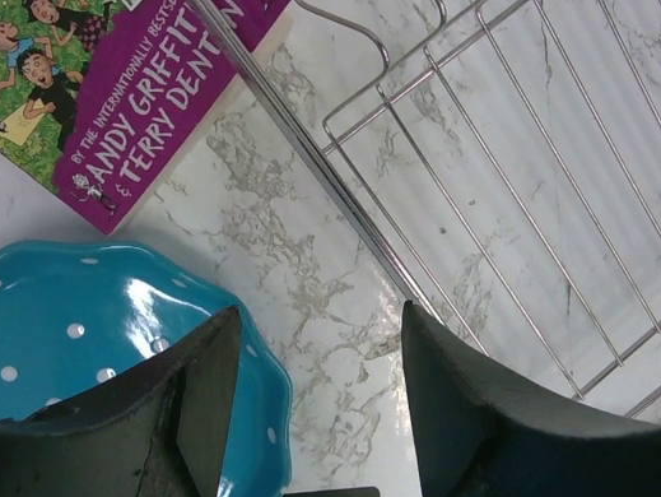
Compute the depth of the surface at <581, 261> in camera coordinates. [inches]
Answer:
Roughly 11.6 inches from the viewpoint.
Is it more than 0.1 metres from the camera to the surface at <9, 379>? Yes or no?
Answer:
Yes.
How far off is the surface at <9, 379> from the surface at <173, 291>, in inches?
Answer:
It's about 3.5 inches.
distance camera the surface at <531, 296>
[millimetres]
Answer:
292 millimetres from the camera.
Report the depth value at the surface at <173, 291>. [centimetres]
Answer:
Somewhere near 24.0 centimetres.
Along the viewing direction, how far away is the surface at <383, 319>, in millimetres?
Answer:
Looks like 278 millimetres.
